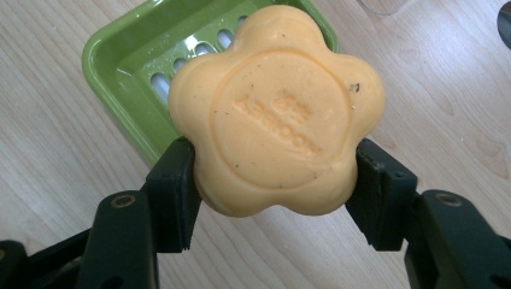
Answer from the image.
<question>If the camera's axes are x right, y down, z forward, what are the coordinates of the flower-shaped orange soap bar relative to the camera, in cm?</question>
<answer>(0.6, -1.1, 6.7)</answer>
